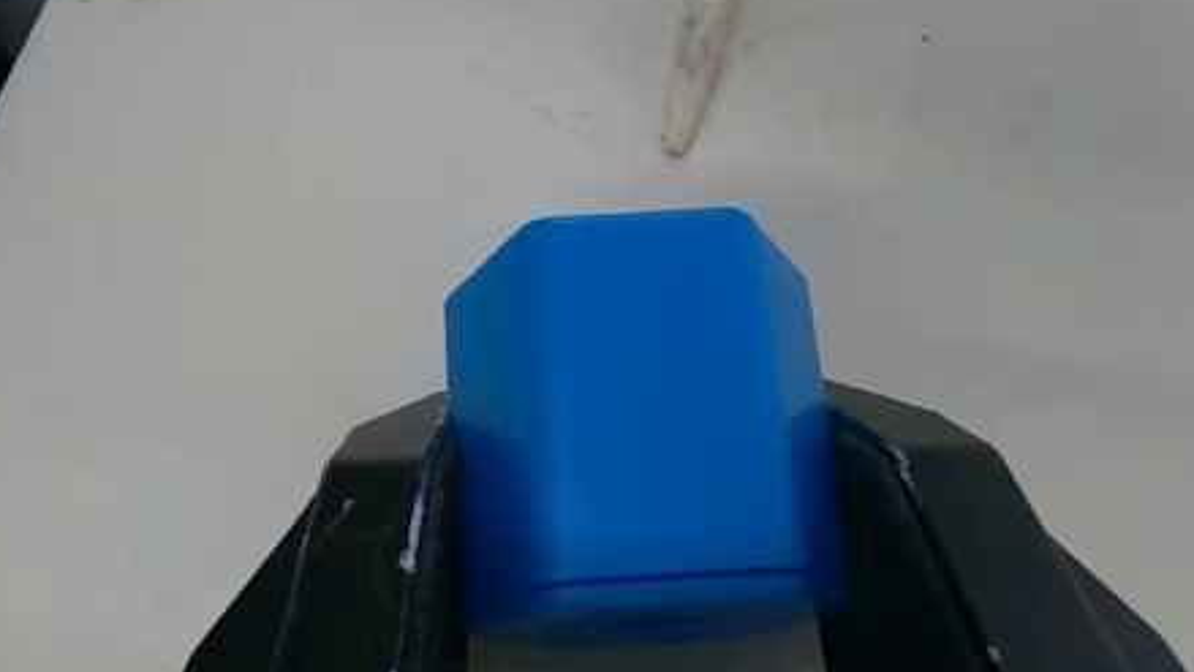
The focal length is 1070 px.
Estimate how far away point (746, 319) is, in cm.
8.2
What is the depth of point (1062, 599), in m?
0.06
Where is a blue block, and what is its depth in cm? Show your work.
Position in the image: (637, 420)
Endpoints: (455, 440), (829, 413)
Span in pixels = √((829 - 455)² + (440 - 413)²) = 375 px
True span ≈ 3.0 cm
Depth = focal length × true span / span in pixels = 1070 × 3.0 / 375 = 8.6 cm
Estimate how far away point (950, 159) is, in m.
0.11
